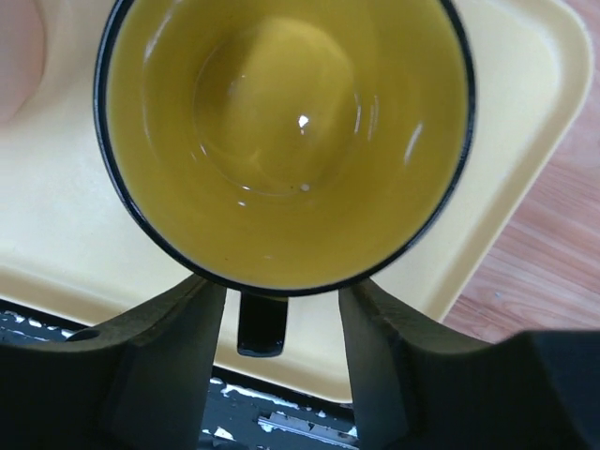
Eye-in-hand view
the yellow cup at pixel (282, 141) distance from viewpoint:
16 centimeters.
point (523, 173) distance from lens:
18 centimeters.
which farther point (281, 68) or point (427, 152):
Point (281, 68).
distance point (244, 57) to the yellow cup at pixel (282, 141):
4 centimeters.
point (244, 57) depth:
15 centimeters.
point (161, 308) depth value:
9 centimeters.
